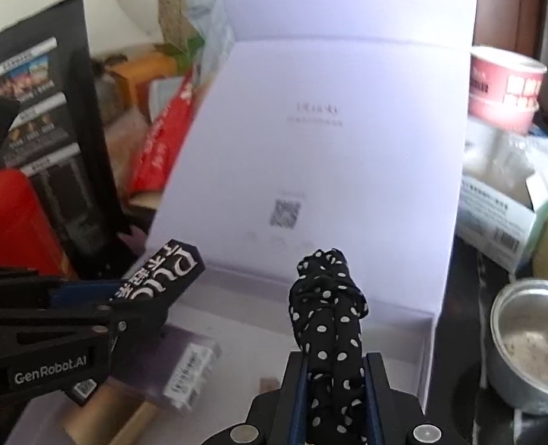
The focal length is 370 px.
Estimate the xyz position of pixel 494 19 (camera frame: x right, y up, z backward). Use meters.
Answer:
(1.963, 2.034, -2.631)

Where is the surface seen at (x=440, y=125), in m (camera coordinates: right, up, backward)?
(0.115, 0.072, -0.234)

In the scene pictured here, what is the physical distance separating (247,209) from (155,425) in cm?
16.4

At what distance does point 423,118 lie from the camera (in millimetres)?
240

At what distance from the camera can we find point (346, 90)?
269 mm

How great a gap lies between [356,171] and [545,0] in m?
3.636

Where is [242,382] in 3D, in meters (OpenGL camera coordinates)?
(-0.025, -0.109, -0.234)

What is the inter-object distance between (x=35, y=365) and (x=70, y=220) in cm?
24.0

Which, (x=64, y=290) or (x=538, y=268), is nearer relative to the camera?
(x=64, y=290)

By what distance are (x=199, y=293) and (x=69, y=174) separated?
0.552 ft

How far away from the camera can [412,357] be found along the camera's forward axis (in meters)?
0.221

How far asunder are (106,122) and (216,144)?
0.227m

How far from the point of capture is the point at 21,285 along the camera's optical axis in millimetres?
166

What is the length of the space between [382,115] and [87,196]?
270mm

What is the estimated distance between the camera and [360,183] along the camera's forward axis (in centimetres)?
23.7

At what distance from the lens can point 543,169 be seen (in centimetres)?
24.7

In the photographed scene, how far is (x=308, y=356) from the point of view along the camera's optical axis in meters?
0.110

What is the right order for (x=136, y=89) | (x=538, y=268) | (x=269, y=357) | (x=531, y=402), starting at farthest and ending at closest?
(x=136, y=89), (x=538, y=268), (x=269, y=357), (x=531, y=402)

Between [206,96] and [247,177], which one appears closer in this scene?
[247,177]

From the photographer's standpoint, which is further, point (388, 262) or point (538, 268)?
point (538, 268)

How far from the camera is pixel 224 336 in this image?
0.880 ft

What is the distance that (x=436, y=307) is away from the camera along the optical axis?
0.640 feet

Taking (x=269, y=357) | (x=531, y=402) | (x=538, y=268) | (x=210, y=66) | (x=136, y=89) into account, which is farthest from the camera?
(x=136, y=89)
